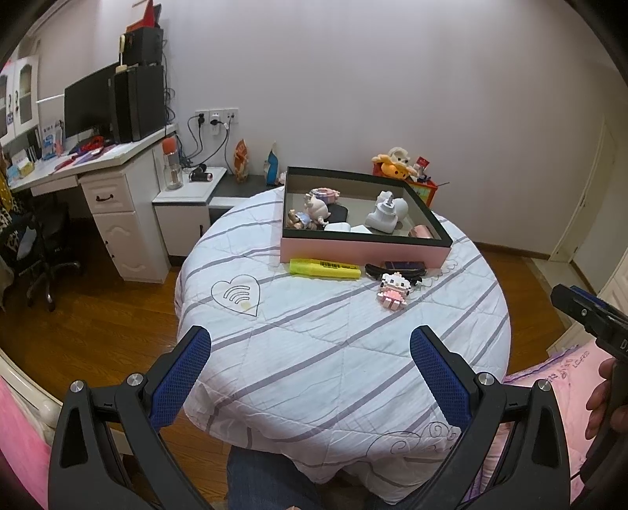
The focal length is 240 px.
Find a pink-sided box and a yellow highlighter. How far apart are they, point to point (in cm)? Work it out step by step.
Pink-sided box: pixel (360, 190), depth ≈ 53.4 cm
Yellow highlighter: pixel (299, 266), depth ≈ 33.9 cm
Offset across the image ≈ 21.5 cm
Depth offset = 53.4 - 33.9 = 19.5 cm
Distance = sqrt(offset across the image^2 + depth offset^2) = sqrt(21.5^2 + 19.5^2) = 29.0 cm
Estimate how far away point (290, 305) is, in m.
0.30
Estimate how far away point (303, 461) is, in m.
0.21
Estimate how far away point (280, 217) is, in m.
0.45
